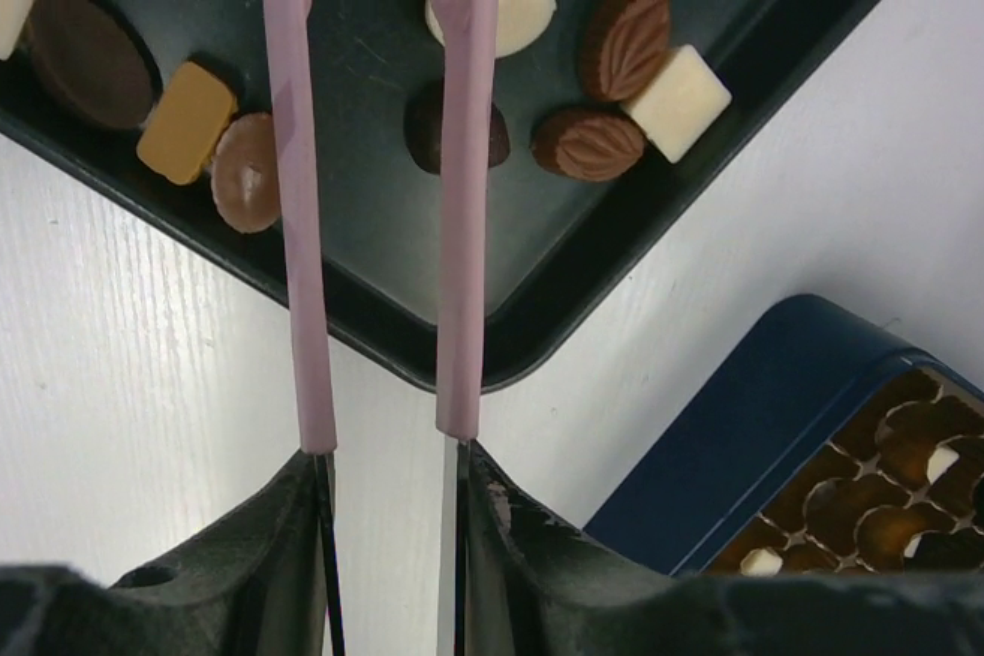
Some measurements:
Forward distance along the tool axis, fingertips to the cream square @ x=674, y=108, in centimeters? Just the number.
11.6
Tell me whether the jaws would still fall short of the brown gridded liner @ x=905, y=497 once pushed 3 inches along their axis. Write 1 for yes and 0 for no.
0
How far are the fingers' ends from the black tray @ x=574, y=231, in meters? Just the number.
0.132
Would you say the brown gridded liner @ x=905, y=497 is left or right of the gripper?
right
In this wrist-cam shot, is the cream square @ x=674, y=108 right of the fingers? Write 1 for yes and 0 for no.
1
